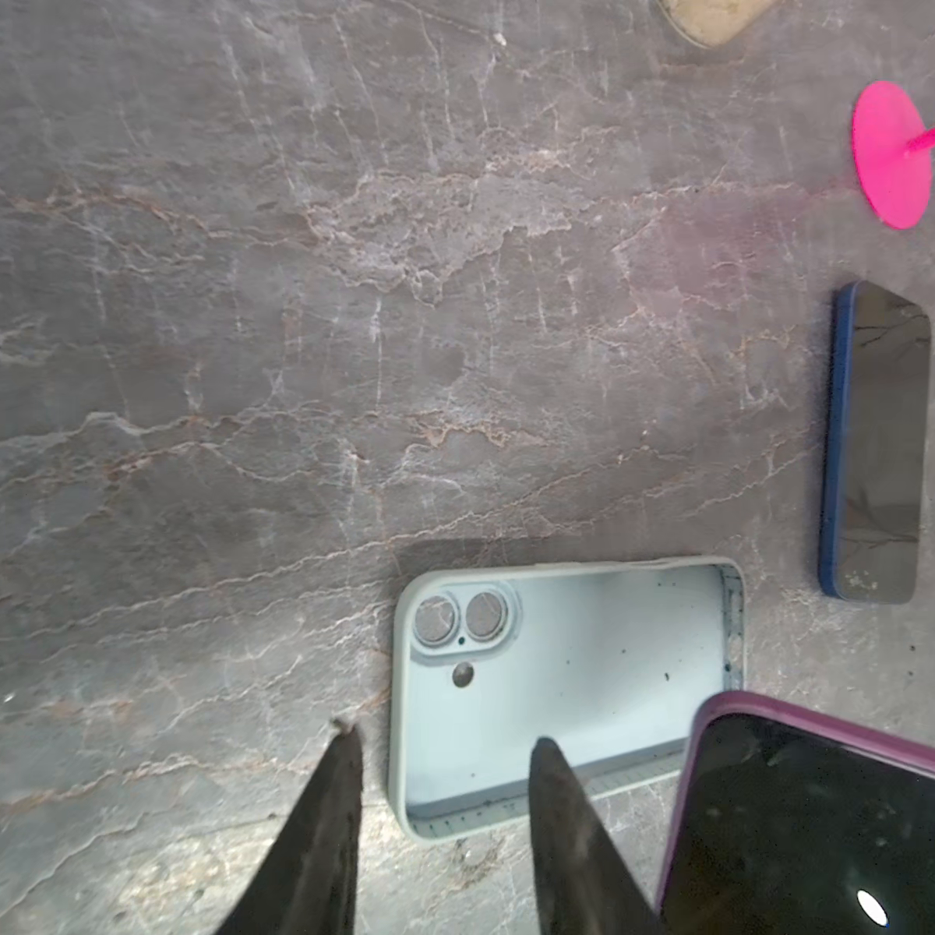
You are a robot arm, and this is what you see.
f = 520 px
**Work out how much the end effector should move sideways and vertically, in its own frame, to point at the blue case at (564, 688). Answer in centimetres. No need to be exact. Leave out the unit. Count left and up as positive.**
-4, -6

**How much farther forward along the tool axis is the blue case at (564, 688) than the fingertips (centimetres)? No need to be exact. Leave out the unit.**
7

